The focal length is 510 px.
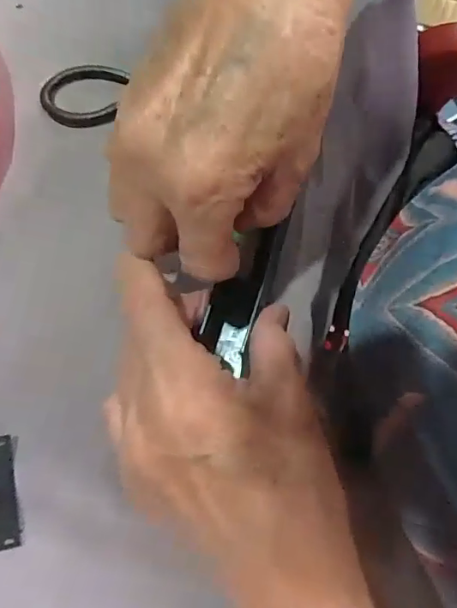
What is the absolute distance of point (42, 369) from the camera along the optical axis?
271mm

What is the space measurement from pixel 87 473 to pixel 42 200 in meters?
0.140

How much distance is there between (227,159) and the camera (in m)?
0.154

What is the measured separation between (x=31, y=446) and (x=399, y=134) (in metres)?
0.297

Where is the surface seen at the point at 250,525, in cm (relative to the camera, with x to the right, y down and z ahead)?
(0.9, 7.0, 18.1)

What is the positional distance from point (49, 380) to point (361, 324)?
18.0cm

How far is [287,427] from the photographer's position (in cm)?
19.6

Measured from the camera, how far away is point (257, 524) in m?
0.181

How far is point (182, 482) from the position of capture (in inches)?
7.25

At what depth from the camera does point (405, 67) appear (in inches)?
12.69

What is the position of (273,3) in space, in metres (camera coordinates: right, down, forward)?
(0.014, -0.092, 0.141)

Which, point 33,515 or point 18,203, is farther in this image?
point 18,203

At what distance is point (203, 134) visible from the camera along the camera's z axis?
151mm

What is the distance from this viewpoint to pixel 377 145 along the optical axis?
34.7cm

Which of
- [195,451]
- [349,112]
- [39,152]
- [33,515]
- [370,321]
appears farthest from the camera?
[349,112]

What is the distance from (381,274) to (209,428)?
0.606 feet

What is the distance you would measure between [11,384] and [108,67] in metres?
0.183

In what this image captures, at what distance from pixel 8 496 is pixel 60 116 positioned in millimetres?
193

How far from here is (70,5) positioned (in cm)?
30.2

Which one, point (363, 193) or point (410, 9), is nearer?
point (410, 9)

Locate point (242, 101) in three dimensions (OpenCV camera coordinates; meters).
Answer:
(0.005, -0.064, 0.149)

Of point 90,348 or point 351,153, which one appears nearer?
point 90,348

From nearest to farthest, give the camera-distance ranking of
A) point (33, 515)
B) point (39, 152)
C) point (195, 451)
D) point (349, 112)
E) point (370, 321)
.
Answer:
point (195, 451) → point (33, 515) → point (39, 152) → point (370, 321) → point (349, 112)
